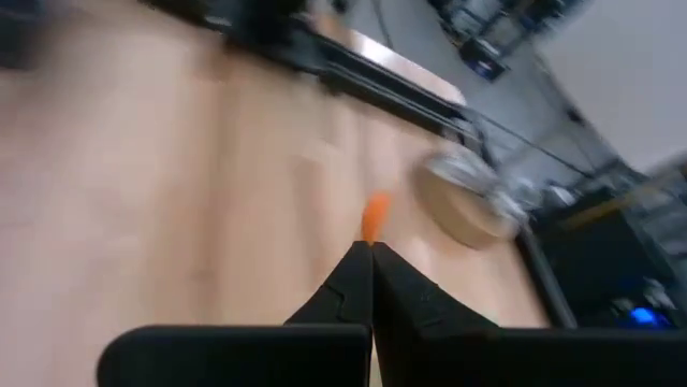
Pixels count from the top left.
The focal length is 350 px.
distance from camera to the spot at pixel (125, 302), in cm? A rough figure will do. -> 19 cm
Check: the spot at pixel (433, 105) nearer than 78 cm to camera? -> yep
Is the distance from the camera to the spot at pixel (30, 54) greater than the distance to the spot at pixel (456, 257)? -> nope
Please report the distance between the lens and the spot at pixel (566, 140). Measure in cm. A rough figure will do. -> 405 cm
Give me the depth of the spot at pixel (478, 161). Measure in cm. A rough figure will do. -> 39 cm
